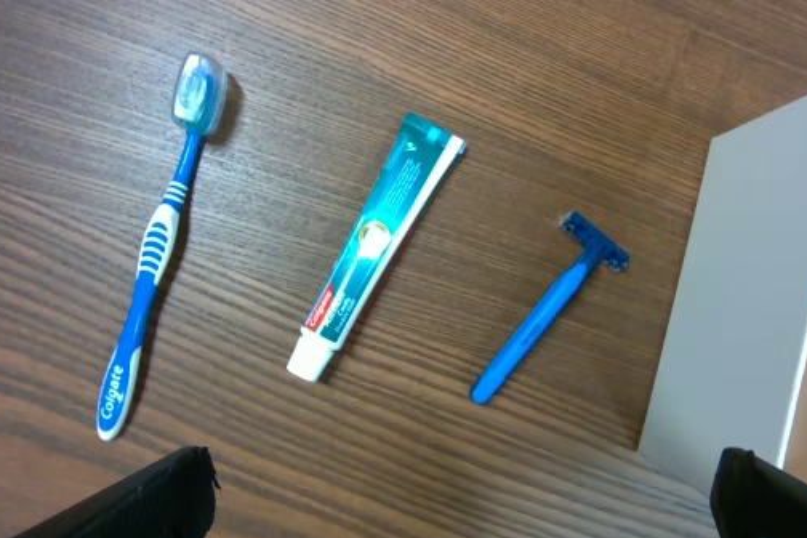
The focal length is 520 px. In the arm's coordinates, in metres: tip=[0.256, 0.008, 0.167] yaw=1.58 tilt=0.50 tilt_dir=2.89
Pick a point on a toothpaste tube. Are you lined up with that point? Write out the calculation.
Toothpaste tube: pixel (428, 149)
Spot straight below the gripper: (417, 361)
Gap right in the picture ≈ 0.004 m
Gap up in the picture ≈ 0.108 m
Picture right, in the arm's axes = (cos(yaw), sin(yaw)) = (cos(1.58), sin(1.58)) = (-0.009, 1.000)
Picture up, in the arm's axes = (-sin(yaw), cos(yaw)) = (-1.000, -0.009)
Move = gap right × picture right + gap up × picture up = 0.004 × (-0.009, 1.000) + 0.108 × (-1.000, -0.009) = (-0.108, 0.003) m
Goal = tip + move = (0.256, 0.008) + (-0.108, 0.003) = (0.148, 0.011) m
Length of the move = √((-0.108)² + 0.003²) = 0.108 m
Lined up (within 0.02 m)? 0.108 ≥ 0.02, so no
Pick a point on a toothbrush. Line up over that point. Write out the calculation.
Toothbrush: pixel (200, 88)
Spot straight below the gripper: (417, 361)
Gap right in the picture ≈ -0.101 m
Gap up in the picture ≈ 0.128 m
Picture right, in the arm's axes = (cos(yaw), sin(yaw)) = (cos(1.58), sin(1.58)) = (-0.009, 1.000)
Picture up, in the arm's axes = (-sin(yaw), cos(yaw)) = (-1.000, -0.009)
Move = gap right × picture right + gap up × picture up = -0.101 × (-0.009, 1.000) + 0.128 × (-1.000, -0.009) = (-0.127, -0.102) m
Goal = tip + move = (0.256, 0.008) + (-0.127, -0.102) = (0.129, -0.094) m
Length of the move = √((-0.127)² + (-0.102)²) = 0.163 m
Lined up already (within 0.02 m)? 0.163 ≥ 0.02, so no
